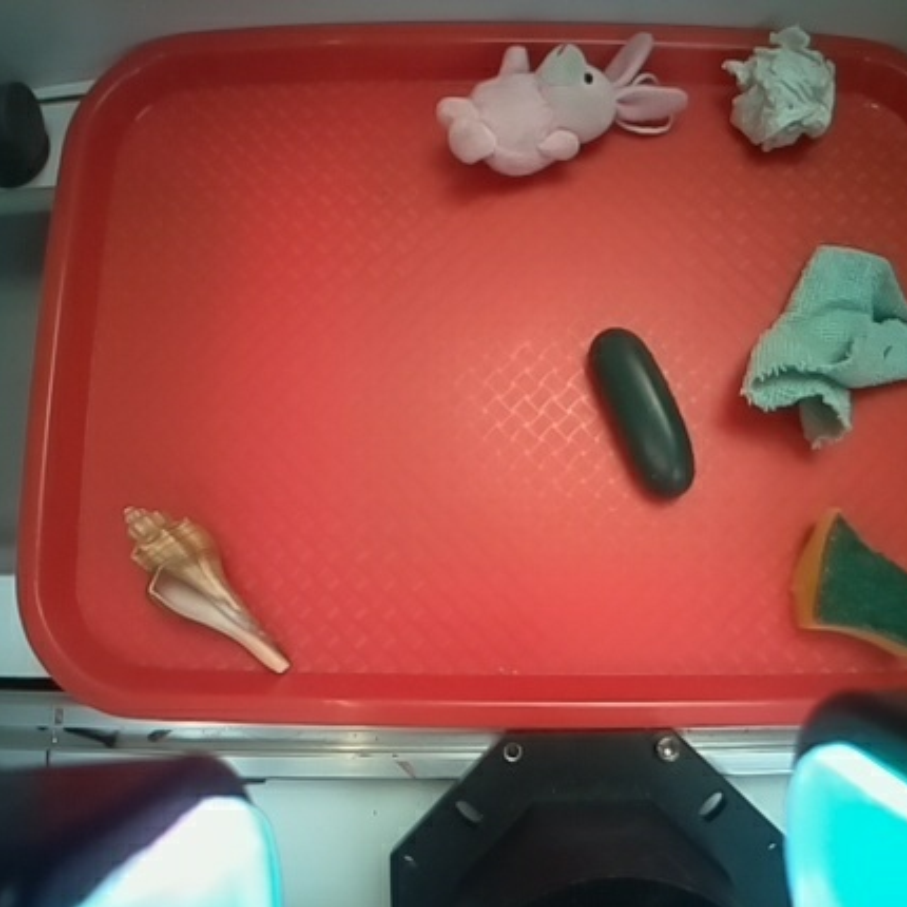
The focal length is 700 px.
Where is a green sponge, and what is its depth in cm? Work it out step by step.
Position in the image: (874, 585)
Endpoints: (838, 632), (894, 563)
Size in pixels = √((894 − 838)² + (632 − 563)²) = 89 px
Physical size ≈ 3.6 cm
Distance = focal length × physical size / size in pixels = 700 × 3.6 / 89 = 28.3 cm
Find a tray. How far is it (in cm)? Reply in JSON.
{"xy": [315, 317], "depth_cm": 30.5}
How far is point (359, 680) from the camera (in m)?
0.288
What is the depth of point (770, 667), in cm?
29.1
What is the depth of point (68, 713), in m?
0.295
